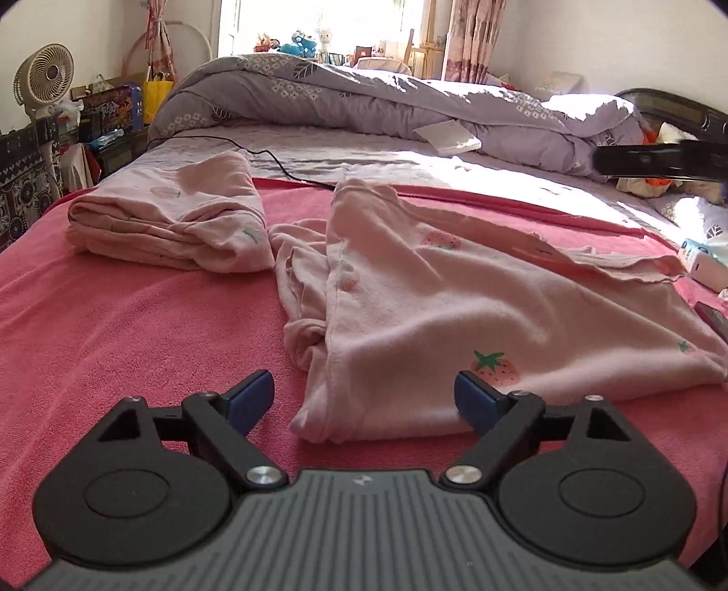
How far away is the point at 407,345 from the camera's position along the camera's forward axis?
167mm

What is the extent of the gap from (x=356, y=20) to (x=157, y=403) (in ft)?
10.697

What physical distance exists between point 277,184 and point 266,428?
368mm

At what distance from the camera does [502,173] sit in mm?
743

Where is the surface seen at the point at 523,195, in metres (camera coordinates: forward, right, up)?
(0.615, 0.319, 0.204)

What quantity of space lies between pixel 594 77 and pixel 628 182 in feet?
3.337

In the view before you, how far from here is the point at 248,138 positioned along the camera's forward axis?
0.722m

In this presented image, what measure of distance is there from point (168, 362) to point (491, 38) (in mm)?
2602

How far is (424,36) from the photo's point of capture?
6.122ft

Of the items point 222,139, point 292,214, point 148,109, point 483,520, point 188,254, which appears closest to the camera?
point 483,520

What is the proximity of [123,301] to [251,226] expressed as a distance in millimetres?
112

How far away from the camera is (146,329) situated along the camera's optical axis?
0.596ft

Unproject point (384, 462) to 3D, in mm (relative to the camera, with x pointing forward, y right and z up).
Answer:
(134, 8, -72)

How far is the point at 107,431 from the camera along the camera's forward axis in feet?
0.222

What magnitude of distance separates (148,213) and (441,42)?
2463 mm

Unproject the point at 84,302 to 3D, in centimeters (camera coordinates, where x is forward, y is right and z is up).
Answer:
(18.8, -20.9, -0.5)

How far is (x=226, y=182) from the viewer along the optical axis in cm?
32.5

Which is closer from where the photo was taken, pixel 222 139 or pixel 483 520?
pixel 483 520

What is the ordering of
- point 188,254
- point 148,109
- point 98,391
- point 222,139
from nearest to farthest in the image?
point 98,391 → point 188,254 → point 222,139 → point 148,109

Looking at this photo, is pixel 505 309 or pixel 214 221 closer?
pixel 505 309

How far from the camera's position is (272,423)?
5.75 inches

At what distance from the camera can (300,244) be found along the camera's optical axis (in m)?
0.254

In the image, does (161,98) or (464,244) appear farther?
(161,98)
